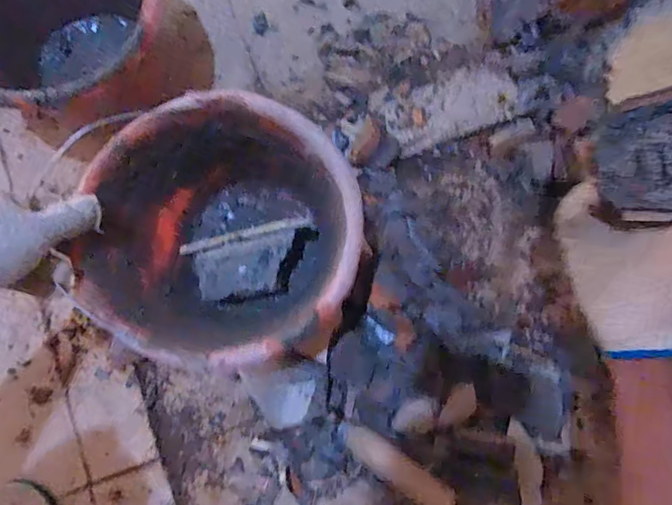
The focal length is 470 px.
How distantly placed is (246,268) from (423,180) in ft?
0.803

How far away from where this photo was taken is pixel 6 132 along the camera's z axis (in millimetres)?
597

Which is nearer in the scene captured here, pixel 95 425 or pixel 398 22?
pixel 95 425

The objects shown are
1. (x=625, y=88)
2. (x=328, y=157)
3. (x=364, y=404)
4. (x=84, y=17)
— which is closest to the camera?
(x=625, y=88)

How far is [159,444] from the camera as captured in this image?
53.0cm

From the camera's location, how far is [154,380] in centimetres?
54.3

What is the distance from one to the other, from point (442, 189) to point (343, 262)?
244mm

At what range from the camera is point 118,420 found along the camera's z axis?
1.738 feet

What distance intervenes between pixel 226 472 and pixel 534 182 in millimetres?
490

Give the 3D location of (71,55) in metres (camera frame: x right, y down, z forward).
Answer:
(-0.336, -0.251, 0.603)

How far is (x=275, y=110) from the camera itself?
0.412m

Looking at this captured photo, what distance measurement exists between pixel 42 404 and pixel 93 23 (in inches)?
18.33

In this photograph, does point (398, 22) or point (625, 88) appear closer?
point (625, 88)

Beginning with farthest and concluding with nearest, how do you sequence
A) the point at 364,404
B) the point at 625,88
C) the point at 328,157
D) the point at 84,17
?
the point at 84,17
the point at 364,404
the point at 328,157
the point at 625,88

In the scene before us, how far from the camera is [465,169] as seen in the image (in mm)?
588

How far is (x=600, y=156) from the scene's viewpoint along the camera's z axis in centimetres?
35.4

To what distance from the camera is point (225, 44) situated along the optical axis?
2.019ft

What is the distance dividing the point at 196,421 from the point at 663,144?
0.514m

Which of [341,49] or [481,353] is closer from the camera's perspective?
[481,353]

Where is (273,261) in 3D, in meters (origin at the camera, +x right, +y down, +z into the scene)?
(-0.065, 0.009, 0.498)

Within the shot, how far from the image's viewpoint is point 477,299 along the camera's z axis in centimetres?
55.7

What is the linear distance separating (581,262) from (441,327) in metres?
0.176

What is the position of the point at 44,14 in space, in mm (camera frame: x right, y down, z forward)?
(-349, -285, 567)
